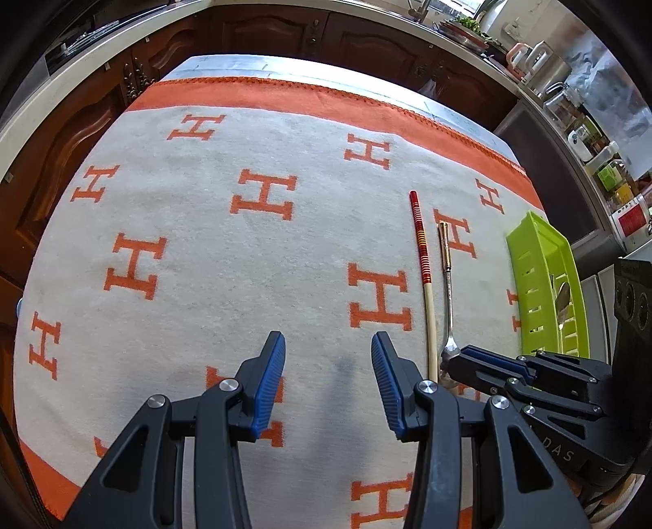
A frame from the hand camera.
distance camera to the spot at (259, 324) (meters): 0.14
farther of the spot at (269, 243) and the spot at (504, 182): spot at (504, 182)
depth of the spot at (473, 260) (meters): 0.21
